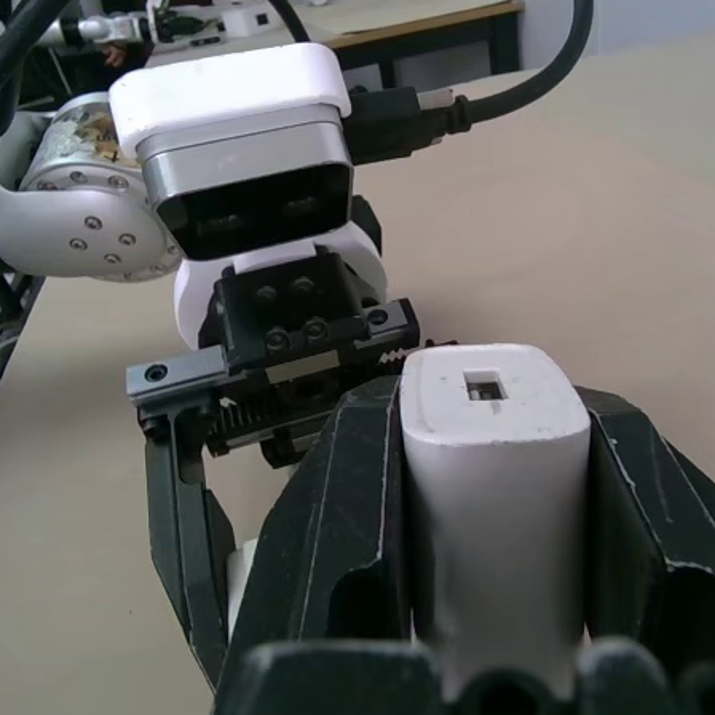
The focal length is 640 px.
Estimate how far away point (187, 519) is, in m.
0.147
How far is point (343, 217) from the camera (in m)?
0.177
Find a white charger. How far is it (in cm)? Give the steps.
Location: (493, 417)
Edges: (417, 524), (583, 519)
Span in pixels = sqrt((583 - 417)^2 + (524 - 519)^2) = 166 px
Physical span ≈ 1.9 cm
Depth = focal length * physical span / span in pixels = 640 * 1.9 / 166 = 7.3 cm
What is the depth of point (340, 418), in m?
0.076
